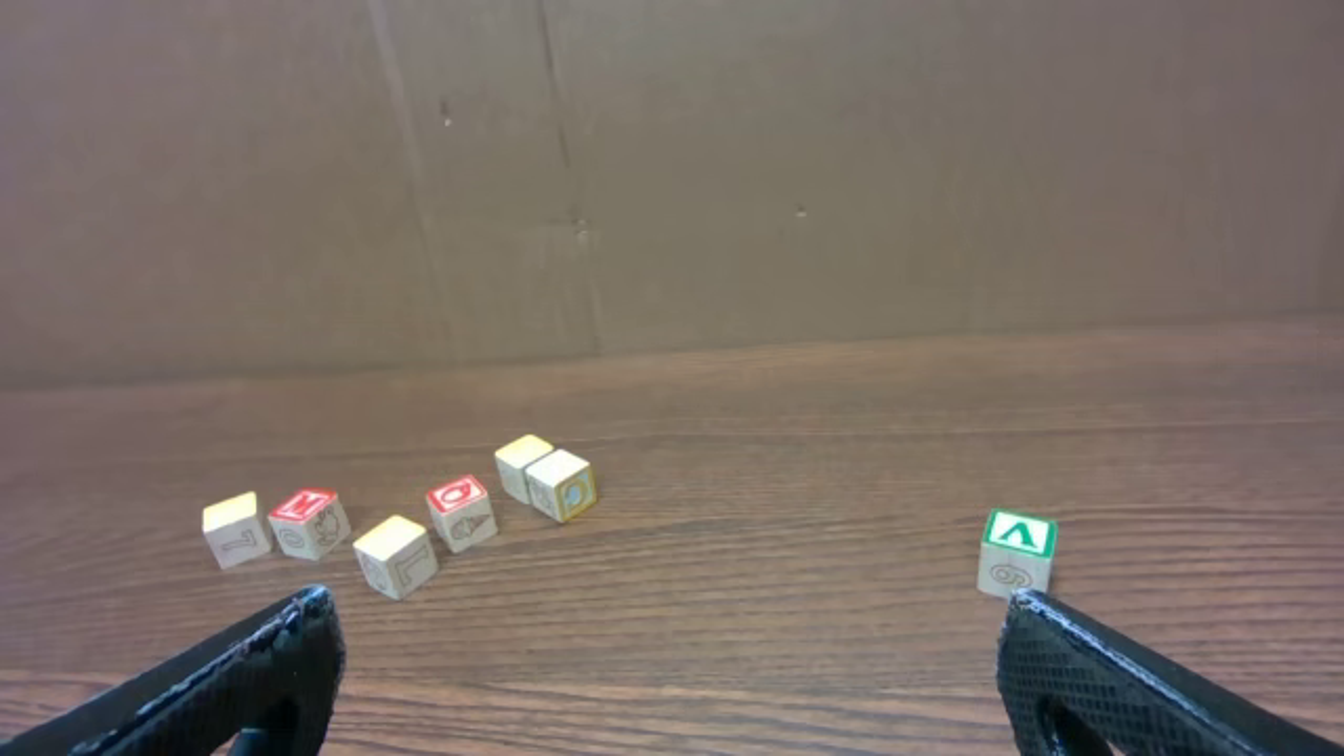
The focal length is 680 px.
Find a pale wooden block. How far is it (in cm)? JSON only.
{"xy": [393, 549], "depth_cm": 37.2}
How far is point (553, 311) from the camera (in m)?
0.647
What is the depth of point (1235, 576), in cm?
32.2
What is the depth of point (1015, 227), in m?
0.561
